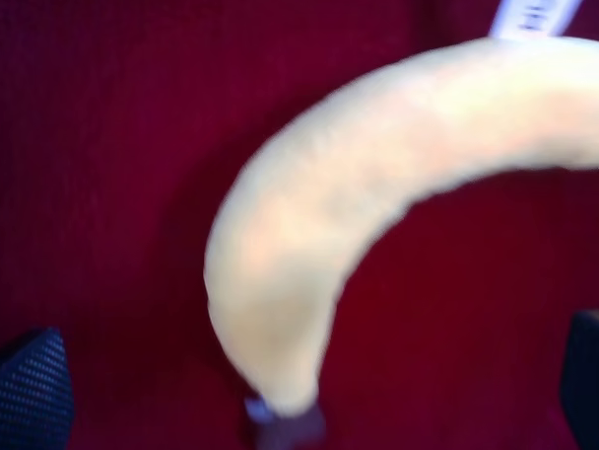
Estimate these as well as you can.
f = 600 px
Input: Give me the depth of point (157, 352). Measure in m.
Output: 0.222 m
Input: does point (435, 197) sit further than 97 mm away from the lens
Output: Yes
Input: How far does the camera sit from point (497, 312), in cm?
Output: 22.5 cm
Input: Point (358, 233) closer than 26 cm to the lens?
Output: Yes
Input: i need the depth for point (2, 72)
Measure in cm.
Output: 21.4 cm
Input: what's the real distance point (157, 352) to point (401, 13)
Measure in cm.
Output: 15.1 cm
